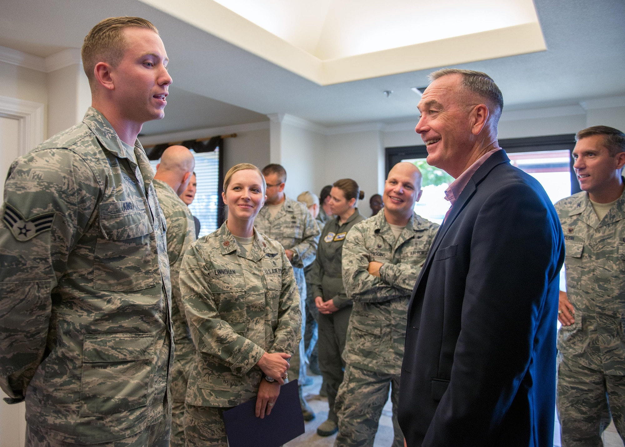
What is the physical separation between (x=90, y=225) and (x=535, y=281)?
108cm

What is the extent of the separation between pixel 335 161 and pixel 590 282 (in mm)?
4415

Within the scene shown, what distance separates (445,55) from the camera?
347cm

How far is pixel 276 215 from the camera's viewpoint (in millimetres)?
3543

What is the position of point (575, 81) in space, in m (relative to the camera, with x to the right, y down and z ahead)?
(2.48, -1.34, 3.95)

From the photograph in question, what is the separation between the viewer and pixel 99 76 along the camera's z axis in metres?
1.19

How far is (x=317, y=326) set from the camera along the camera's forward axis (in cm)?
406

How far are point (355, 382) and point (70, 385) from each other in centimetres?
143

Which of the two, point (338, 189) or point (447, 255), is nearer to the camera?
point (447, 255)

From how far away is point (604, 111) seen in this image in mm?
4586

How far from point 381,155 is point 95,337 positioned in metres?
5.34

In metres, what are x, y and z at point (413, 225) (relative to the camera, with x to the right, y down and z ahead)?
(0.56, 0.01, 2.35)

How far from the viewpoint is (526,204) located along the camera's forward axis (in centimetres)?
94

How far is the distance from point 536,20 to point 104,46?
3377mm

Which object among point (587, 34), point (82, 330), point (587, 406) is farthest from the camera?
point (587, 34)

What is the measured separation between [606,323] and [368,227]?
1278mm

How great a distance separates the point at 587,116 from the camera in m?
4.68

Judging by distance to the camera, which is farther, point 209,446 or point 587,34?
point 587,34

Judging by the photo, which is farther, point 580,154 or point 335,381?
point 335,381

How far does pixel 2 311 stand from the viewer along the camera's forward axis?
972 millimetres

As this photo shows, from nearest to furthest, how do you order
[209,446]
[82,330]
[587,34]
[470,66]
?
[82,330] < [209,446] < [587,34] < [470,66]

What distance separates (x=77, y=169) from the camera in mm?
1036

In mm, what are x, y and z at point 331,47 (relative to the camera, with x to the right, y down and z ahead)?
(196, -1825, 4348)
